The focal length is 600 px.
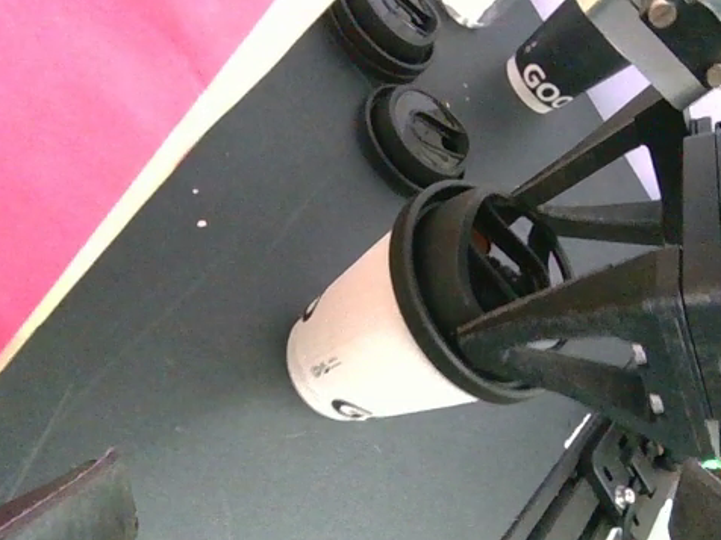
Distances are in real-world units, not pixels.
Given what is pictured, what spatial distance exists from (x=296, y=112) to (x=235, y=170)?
0.065 m

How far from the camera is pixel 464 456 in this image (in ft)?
1.070

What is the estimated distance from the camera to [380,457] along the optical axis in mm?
295

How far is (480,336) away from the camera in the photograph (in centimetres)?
18.2

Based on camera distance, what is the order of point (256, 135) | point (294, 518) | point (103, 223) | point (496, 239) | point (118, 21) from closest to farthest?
point (118, 21), point (103, 223), point (496, 239), point (294, 518), point (256, 135)

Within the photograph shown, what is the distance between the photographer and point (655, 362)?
0.140m

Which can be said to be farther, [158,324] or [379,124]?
[379,124]

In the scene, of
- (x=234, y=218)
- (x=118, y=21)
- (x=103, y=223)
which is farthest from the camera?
(x=234, y=218)

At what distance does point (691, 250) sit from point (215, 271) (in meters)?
0.208

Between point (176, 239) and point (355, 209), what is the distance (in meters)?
0.113

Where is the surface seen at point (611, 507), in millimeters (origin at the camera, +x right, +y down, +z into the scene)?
(163, 155, 370)

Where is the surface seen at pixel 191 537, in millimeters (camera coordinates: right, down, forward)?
(-65, 104, 229)

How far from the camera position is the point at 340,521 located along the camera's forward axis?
0.877 ft

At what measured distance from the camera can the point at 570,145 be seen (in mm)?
561

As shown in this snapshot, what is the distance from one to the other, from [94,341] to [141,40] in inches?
7.75

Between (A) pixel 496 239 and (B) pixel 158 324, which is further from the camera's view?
(B) pixel 158 324

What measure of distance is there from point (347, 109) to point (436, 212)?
19.5 centimetres

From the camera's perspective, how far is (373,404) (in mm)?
248

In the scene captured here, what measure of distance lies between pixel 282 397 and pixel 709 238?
0.197 metres

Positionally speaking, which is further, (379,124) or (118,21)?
(379,124)

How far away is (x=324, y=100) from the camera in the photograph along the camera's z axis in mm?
377

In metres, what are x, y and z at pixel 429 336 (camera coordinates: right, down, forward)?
(0.023, 0.022, 0.194)

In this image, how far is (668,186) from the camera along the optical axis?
0.208m
